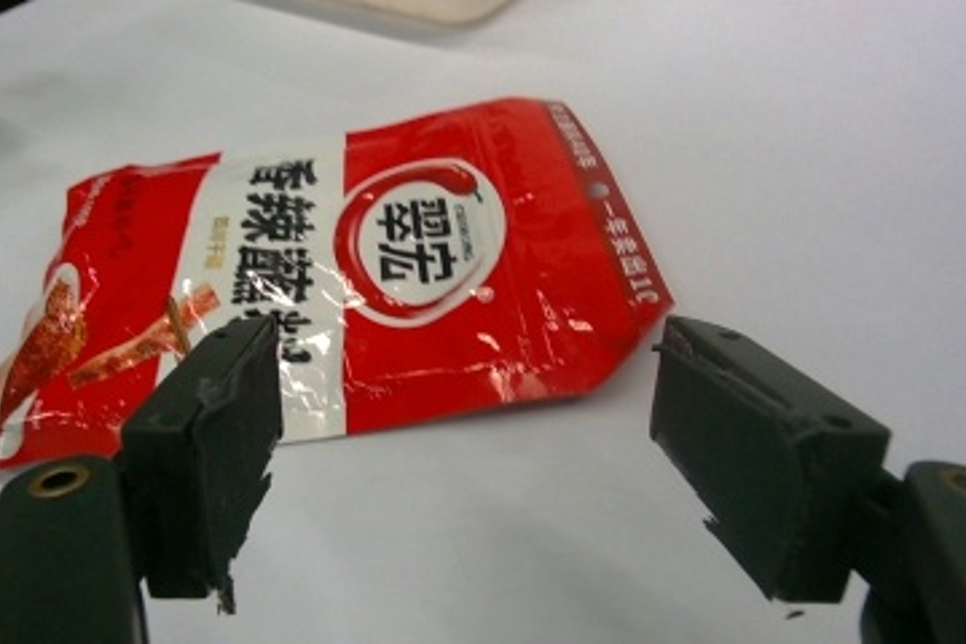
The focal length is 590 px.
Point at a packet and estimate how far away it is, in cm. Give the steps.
Position in the image: (427, 237)
Opposite edges: (23, 339), (636, 229)
Apparent size = sqrt((636 - 23)^2 + (339 - 229)^2) = 623 px
Real size ≈ 21.4 cm
Depth = focal length * real size / apparent size = 590 * 21.4 / 623 = 20.3 cm
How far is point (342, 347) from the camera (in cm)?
18.9
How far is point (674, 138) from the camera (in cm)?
24.6
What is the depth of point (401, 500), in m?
0.164
